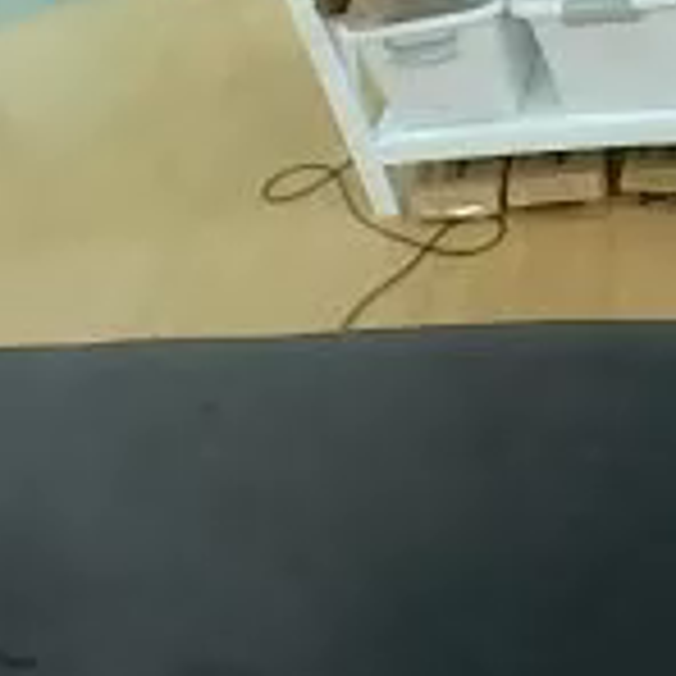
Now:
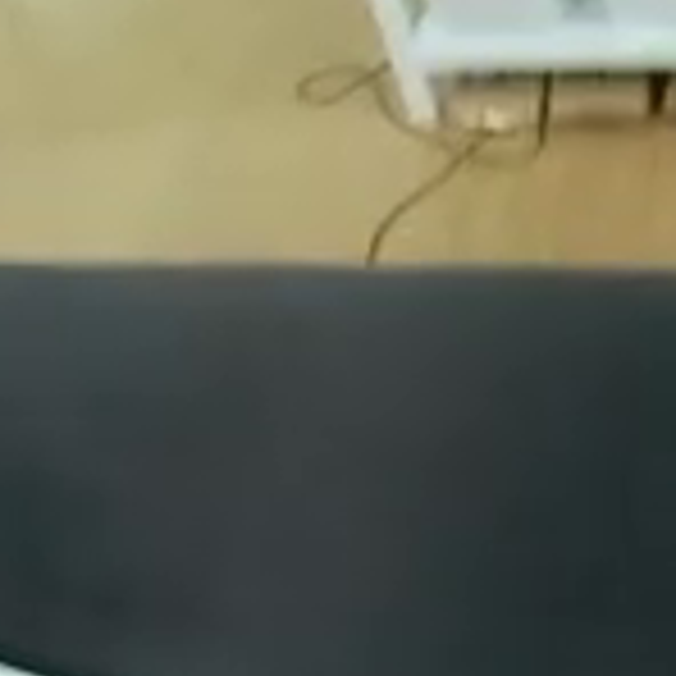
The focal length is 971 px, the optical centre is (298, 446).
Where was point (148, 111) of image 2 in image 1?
[121, 215]
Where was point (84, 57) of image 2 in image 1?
[61, 163]
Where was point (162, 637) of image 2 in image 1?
out of view
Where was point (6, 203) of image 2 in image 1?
out of view
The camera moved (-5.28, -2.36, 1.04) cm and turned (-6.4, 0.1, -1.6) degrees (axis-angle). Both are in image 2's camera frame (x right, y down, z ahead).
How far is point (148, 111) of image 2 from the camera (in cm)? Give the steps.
In image 1: (121, 215)
Lens distortion: too large to triangulate
Depth ≈ 203.3 cm
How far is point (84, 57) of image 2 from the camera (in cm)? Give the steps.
In image 1: (61, 163)
Lens distortion: too large to triangulate
Depth ≈ 231.2 cm
